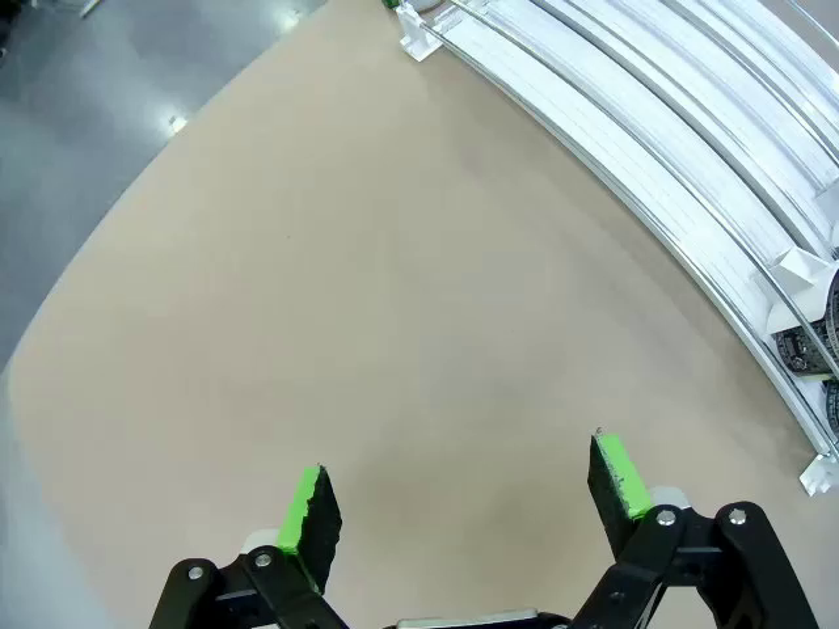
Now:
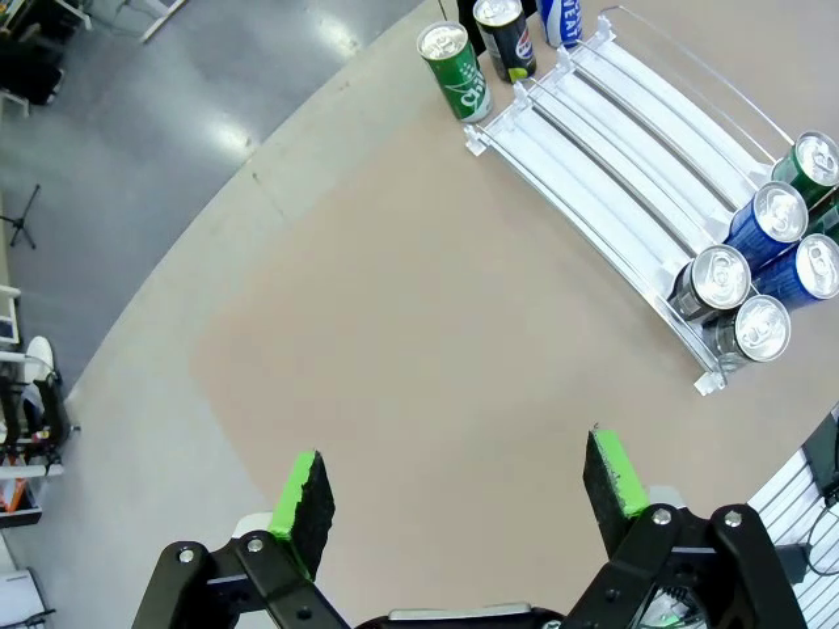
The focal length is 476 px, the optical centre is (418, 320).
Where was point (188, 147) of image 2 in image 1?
[112, 127]
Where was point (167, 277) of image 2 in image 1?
[80, 272]
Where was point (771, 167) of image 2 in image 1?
out of view
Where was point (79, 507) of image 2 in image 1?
out of view
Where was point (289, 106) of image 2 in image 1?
[220, 80]
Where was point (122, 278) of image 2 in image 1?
[38, 273]
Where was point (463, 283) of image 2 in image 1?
[383, 285]
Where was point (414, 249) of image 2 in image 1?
[298, 221]
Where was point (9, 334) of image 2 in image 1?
out of view
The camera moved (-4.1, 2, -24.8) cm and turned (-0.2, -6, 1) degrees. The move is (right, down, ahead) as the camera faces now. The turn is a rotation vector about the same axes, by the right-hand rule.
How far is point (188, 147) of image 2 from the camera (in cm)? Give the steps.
Match in image 1: (112, 127)
Lens distortion: too large to triangulate
Estimated depth ≈ 194.6 cm
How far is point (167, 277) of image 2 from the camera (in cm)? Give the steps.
Match in image 1: (80, 272)
Lens distortion: too large to triangulate
Estimated depth ≈ 185.7 cm
